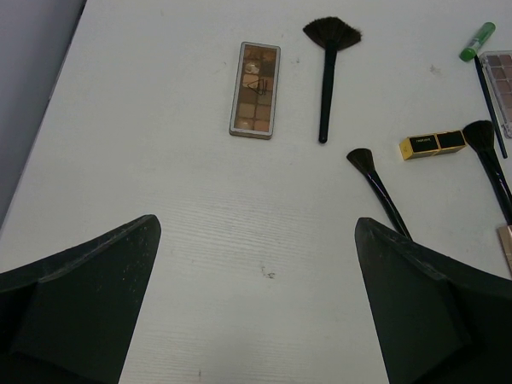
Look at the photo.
the small brush at (330, 33) side relative to gripper (left/right)	right
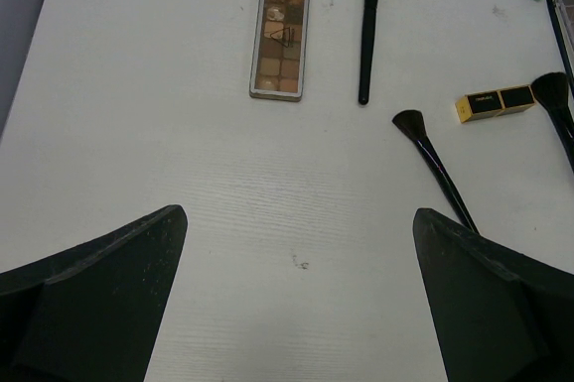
the palette at (283, 2) side relative to gripper (left/right)	left
